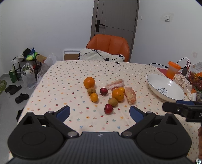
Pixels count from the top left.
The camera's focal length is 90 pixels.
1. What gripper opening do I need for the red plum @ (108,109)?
about 2 cm
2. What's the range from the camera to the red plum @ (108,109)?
about 23 cm
